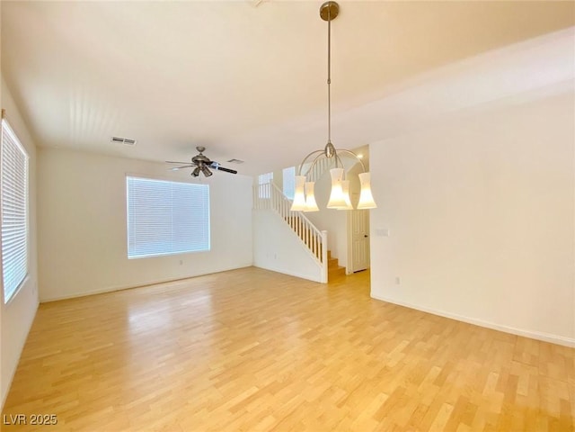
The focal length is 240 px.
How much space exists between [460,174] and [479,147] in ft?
1.30

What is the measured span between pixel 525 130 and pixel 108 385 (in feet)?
17.2

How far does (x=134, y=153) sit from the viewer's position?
480 centimetres

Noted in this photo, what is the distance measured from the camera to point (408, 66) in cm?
218

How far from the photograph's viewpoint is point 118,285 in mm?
5086

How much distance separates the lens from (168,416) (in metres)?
1.86

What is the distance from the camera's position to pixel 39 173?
169 inches

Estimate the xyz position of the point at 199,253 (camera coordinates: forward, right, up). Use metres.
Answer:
(6.31, -2.26, -0.96)

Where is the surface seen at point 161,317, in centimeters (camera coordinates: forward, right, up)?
(372, -192, -154)

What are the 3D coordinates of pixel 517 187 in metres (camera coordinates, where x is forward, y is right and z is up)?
(3.03, 2.85, 0.35)

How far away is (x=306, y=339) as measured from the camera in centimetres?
300

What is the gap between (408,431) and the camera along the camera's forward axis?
1.71m

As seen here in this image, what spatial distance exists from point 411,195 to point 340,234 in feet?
8.97

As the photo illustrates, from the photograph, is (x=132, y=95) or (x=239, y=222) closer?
(x=132, y=95)

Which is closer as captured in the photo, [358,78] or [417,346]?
[358,78]

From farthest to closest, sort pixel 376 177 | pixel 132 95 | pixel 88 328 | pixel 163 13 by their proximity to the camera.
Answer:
pixel 376 177 > pixel 88 328 > pixel 132 95 > pixel 163 13

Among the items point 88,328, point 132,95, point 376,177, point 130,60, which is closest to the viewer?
point 130,60

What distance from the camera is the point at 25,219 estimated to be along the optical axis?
3.33 m

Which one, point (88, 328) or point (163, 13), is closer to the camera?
point (163, 13)

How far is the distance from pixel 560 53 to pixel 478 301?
9.38 ft

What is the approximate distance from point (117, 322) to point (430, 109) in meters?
5.18

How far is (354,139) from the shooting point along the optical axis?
13.9ft

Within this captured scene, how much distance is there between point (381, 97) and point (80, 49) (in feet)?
9.25
